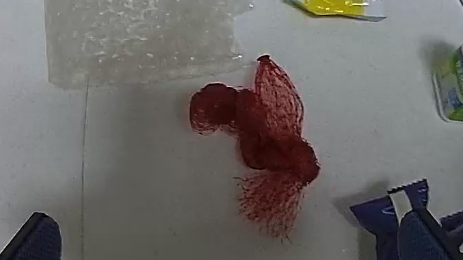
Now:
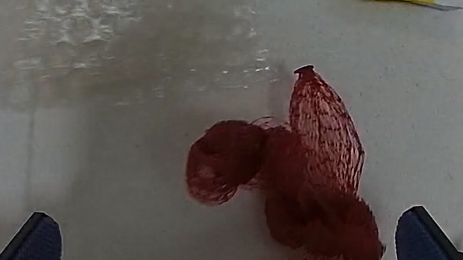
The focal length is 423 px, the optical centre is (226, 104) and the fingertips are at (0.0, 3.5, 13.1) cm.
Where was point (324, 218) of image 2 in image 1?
[278, 148]
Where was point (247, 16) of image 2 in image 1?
[228, 26]
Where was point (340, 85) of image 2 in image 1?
[290, 70]
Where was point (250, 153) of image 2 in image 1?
[228, 104]
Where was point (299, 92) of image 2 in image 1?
[261, 71]
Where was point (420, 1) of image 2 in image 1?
[353, 14]
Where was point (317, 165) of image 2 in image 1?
[275, 119]
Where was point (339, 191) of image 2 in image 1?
[290, 136]
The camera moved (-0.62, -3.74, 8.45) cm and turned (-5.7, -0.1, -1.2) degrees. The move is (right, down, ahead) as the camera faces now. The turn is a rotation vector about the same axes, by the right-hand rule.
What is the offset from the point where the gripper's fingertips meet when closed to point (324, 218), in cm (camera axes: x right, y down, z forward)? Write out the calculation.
Match in image 1: (278, 148)
Lens distortion: small
With the camera's turn undone = (278, 148) rotated by (5.7, 0.1, 1.2) degrees = (278, 107)
Disparity in y = 107 - 218 = -111 px
Pixels from centre = 107 - 104 = 3 px
Depth = (focal length * move down - pixels from centre * move ahead) / disparity = (423 * (-3.74) - 3 * 8.45) / (-111) = (-1582.02 - 25.35) / (-111) = -1607.37 / (-111) = 14.5 cm
Right of the camera ~ 3.5 cm
Down from the camera ~ 4.1 cm
From the fingertips = (right, down, depth) - fingertips = (3.5, 4.1, 14.5) - (0.0, 3.5, 13.1) = (3.5, 0.6, 1.4) cm
Between the fingers? maybe
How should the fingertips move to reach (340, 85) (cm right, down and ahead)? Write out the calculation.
Match in image 1: (290, 70)
Lens distortion: small
With the camera's turn undone = (290, 70) rotated by (5.7, 0.1, 1.2) degrees = (293, 29)
Disparity in y = 29 - 85 = -56 px
Pixels from centre = 29 - 104 = -75 px
Depth = (focal length * move down - pixels from centre * move ahead) / disparity = (423 * (-3.74) - (-75) * 8.45) / (-56) = (-1582.02 - (-633.75)) / (-56) = -948.27 / (-56) = 16.9 cm
Right of the camera ~ 4.7 cm
Down from the camera ~ -0.8 cm
From the fingertips = (right, down, depth) - fingertips = (4.7, -0.8, 16.9) - (0.0, 3.5, 13.1) = (4.7, -4.3, 3.8) cm
Between the fingers? no
